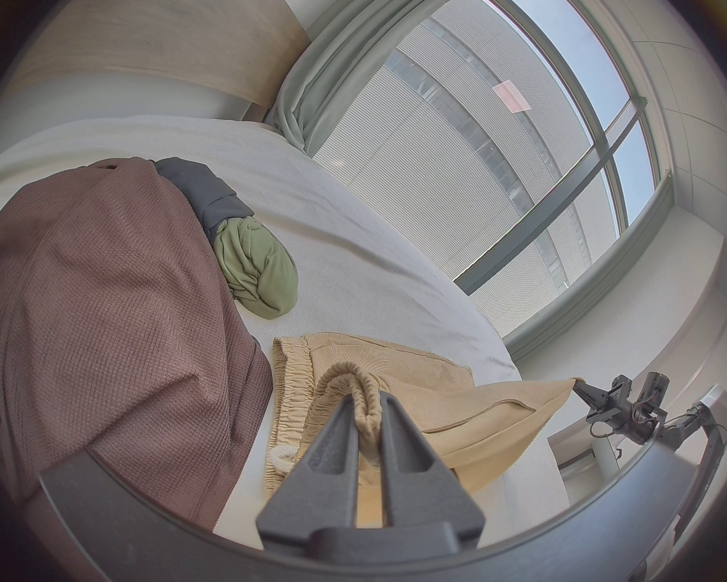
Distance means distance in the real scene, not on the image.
Estimate the distance that separates the spot at (483, 206) and the spot at (404, 349).
Between the spot at (483, 206) and the spot at (404, 349), the distance is 1.210 m.

distance camera the spot at (483, 206)
In this image, the depth of the spot at (483, 206) is roughly 1.118 m.

Check which of the spot at (515, 253) and the spot at (522, 370) is farther from the camera.
Between the spot at (522, 370) and the spot at (515, 253), the one that lies farther from the camera is the spot at (522, 370).

What is the Euclidean distance between the spot at (528, 325) and the spot at (515, 253)?
The estimated distance from the spot at (515, 253) to the spot at (528, 325) is 0.678 m.

